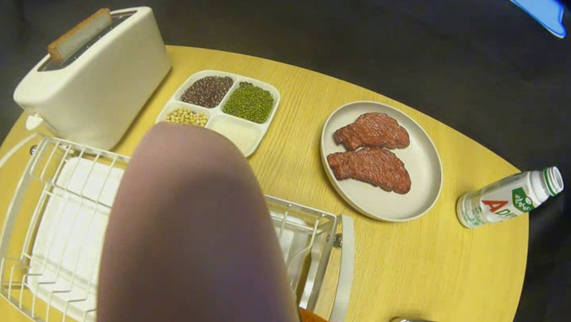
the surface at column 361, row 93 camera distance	46 cm
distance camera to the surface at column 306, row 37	43 cm
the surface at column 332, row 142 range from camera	37 cm
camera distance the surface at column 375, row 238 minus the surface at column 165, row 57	-6 cm
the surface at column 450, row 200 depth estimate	37 cm
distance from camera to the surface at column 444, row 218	35 cm
